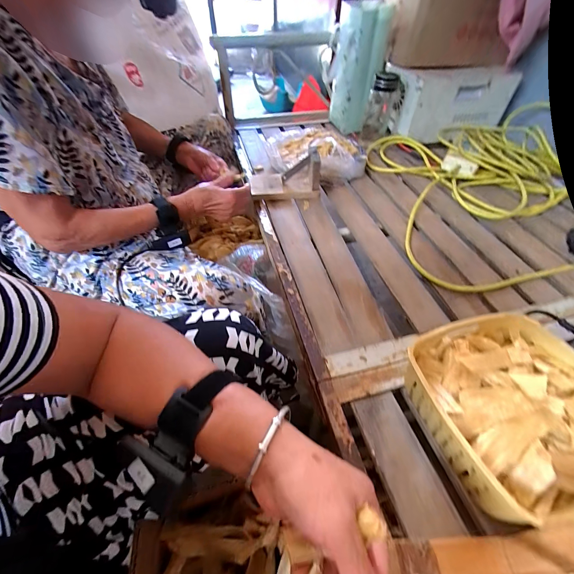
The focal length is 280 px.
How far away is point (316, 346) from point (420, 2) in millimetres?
851

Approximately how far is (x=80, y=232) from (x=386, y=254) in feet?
1.701

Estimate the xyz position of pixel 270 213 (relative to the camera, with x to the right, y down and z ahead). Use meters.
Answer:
(-0.037, -0.161, 0.622)

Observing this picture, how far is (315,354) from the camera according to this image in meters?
0.401

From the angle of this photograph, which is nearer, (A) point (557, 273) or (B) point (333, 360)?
(B) point (333, 360)

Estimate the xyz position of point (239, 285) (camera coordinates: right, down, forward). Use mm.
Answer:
(-71, -3, 419)

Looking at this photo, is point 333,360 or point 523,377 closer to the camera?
point 523,377

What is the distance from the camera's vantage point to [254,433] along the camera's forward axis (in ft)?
0.716

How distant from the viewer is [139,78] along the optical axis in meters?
0.651

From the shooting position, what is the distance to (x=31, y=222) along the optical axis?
397mm

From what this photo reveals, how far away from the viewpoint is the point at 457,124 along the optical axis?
820 millimetres

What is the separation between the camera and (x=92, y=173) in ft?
1.462

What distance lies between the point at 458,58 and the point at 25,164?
1.062 meters

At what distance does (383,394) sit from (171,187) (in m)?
0.621

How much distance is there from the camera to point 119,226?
1.472 ft

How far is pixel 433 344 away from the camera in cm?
35.1

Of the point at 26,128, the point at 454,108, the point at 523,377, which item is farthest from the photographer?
the point at 454,108

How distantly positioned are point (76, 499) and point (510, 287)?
0.659 meters

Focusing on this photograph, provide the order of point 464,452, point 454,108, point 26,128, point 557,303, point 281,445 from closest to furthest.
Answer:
point 281,445 < point 464,452 < point 26,128 < point 557,303 < point 454,108

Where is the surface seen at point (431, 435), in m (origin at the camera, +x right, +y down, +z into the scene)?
(0.169, 0.173, 0.330)

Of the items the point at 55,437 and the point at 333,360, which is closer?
the point at 55,437

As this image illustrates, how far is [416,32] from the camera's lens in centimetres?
74.4

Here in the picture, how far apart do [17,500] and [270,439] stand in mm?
254
